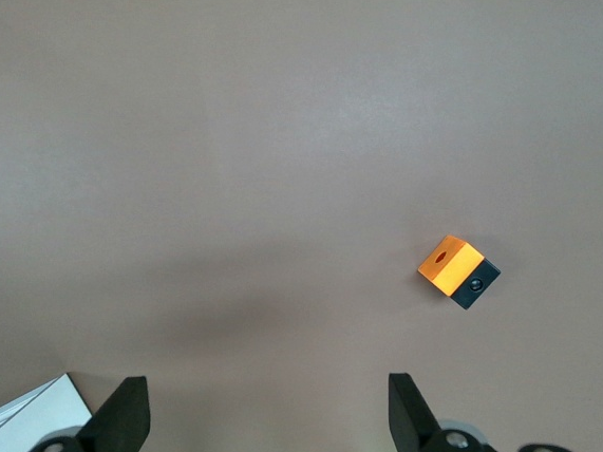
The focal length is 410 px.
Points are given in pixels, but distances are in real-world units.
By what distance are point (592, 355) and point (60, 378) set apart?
0.849 m

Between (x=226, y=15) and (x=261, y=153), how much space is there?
7.87 inches

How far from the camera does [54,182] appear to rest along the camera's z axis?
0.617 m

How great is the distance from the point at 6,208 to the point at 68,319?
19.7cm

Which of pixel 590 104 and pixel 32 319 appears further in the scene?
pixel 32 319

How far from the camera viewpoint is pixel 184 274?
634mm

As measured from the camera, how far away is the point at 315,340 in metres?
0.648

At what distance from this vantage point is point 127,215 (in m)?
0.623

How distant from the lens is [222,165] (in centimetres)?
61.1

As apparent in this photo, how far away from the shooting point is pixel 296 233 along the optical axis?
624mm

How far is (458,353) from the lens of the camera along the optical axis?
0.649 meters

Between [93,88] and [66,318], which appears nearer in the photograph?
[93,88]

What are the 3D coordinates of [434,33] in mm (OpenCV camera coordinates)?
(188, -273, 582)

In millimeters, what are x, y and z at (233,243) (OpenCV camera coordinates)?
(-104, 27, 627)

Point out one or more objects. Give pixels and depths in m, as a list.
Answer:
- orange cube (450, 263): 0.553 m

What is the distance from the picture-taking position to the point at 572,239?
62.1 cm

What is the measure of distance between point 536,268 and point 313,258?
0.345m
